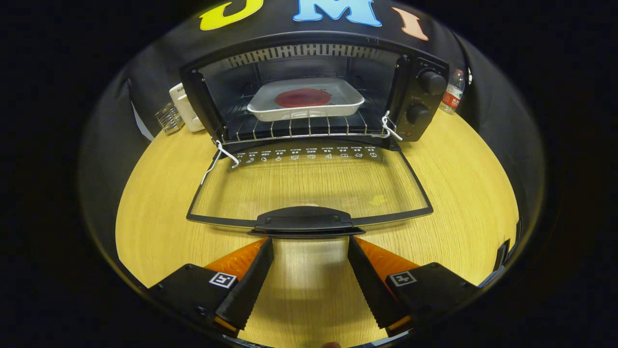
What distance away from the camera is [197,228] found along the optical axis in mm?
162

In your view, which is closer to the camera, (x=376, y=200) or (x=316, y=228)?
(x=316, y=228)

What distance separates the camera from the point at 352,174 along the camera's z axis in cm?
19.9

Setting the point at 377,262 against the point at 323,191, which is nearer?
the point at 377,262

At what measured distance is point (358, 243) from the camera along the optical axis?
0.13 metres

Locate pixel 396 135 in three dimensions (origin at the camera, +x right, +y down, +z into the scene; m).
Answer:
(0.096, -0.059, 0.159)

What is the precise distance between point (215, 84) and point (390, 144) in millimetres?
251

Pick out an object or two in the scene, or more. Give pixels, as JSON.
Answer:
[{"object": "wooden bench", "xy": [464, 203]}, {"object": "plastic bottle", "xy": [453, 92]}, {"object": "wire rack", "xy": [300, 127]}, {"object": "pale rectangular tray", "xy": [304, 99]}, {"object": "small wire holder", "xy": [169, 118]}]

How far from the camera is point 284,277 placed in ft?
0.44

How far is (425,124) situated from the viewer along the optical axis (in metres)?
0.17

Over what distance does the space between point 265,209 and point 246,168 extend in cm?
7.7

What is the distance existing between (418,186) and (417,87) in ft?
0.45

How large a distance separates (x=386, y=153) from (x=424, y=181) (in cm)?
7.6

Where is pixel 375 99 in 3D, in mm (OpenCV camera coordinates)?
(97, -143, 203)

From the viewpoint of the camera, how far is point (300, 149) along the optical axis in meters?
0.23

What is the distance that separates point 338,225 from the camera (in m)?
0.12

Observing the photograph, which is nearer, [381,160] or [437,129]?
[381,160]

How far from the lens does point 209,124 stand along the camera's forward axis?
0.544 ft
